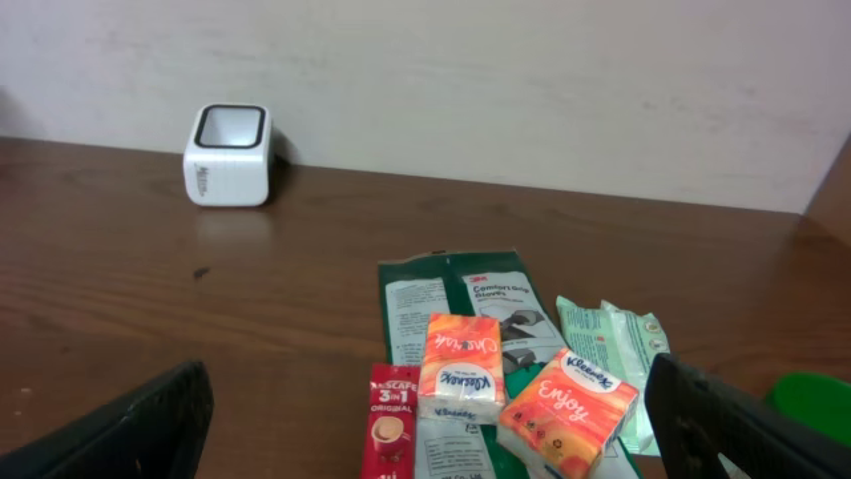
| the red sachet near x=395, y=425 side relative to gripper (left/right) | left |
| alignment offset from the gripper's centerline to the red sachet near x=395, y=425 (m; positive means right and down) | (-0.016, 0.136) |
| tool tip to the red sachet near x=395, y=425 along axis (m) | 0.114 |
